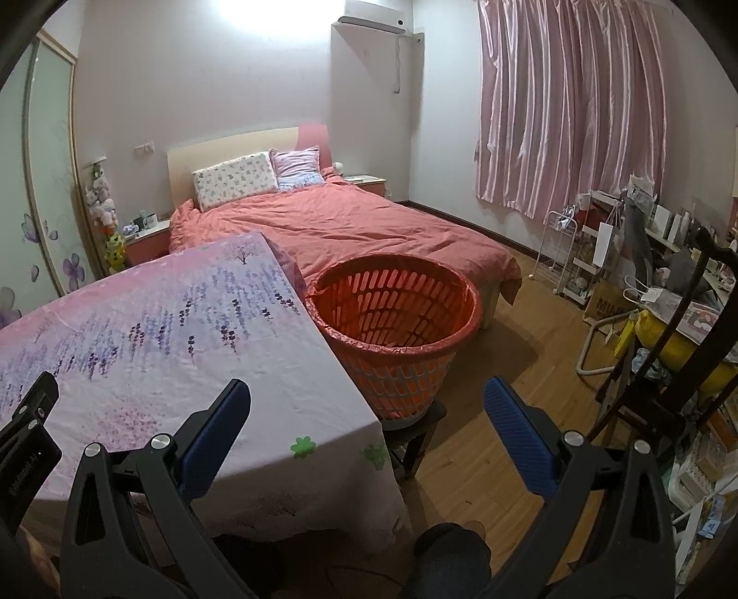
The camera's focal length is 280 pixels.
Which is further off, point (x=409, y=155) or point (x=486, y=280)?
Point (x=409, y=155).

Let me know the depth of point (x=269, y=497). Answer in meters.
0.22 m.

Roughly how much farther back than point (x=320, y=234) is point (x=548, y=150) (meters)?
0.35 m.

Let me know the depth of point (x=161, y=307). Answer in meters.
0.39 m.

